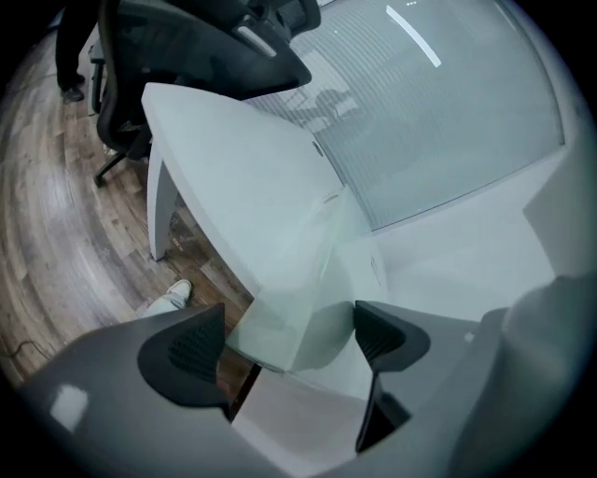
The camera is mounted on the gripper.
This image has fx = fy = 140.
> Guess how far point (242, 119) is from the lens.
16.5 centimetres
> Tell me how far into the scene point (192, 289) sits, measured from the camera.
58.6 centimetres
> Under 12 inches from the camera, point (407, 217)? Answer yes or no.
no
